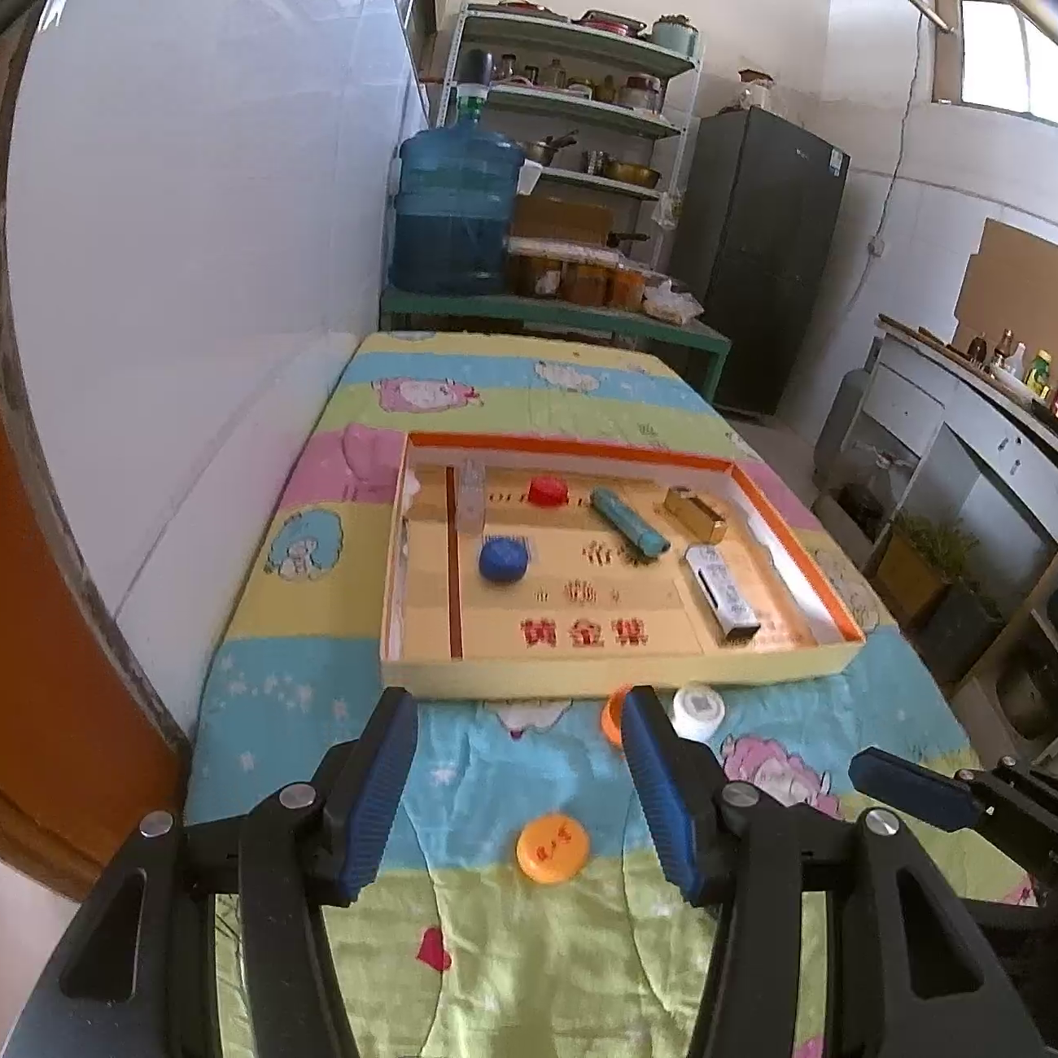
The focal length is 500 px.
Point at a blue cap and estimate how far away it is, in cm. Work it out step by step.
Pixel: (502, 560)
Opposite edges: (479, 557), (528, 563)
Size in the image = √((528 - 479)² + (563 - 557)²) = 49 px
Actual size ≈ 3.0 cm
Depth = focal length × actual size / size in the image = 500 × 3.0 / 49 = 30.6 cm
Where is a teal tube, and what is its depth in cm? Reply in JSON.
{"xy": [631, 522], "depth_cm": 35.8}
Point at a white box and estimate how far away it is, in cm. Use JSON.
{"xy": [723, 590], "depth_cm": 32.2}
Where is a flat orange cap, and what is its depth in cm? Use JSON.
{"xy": [553, 847], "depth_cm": 18.5}
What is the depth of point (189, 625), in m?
0.22
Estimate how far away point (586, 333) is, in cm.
170.4
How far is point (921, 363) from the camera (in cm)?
98.6
